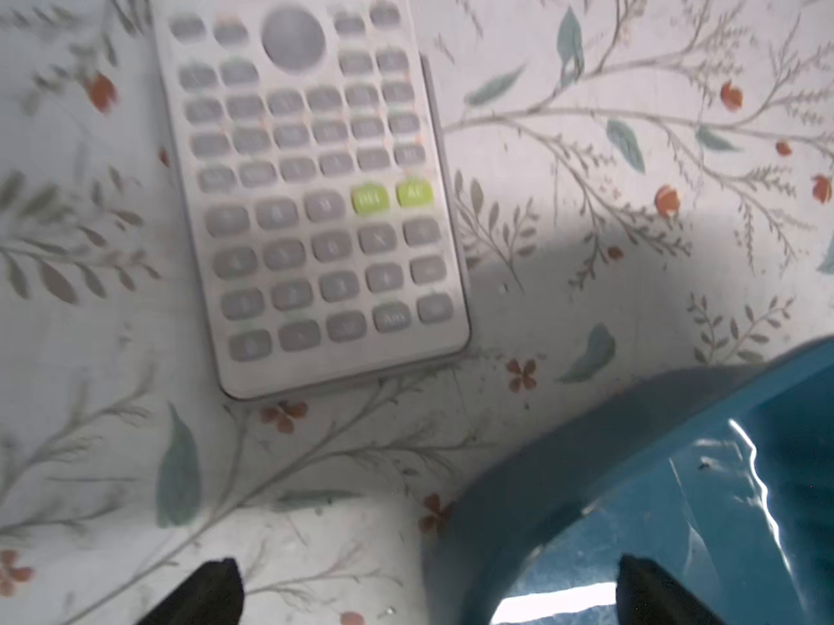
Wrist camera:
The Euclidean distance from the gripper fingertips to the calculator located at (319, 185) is 103 mm.
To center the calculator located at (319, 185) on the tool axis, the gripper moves 30 mm to the left and 67 mm up.
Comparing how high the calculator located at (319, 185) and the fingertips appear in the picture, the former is higher.
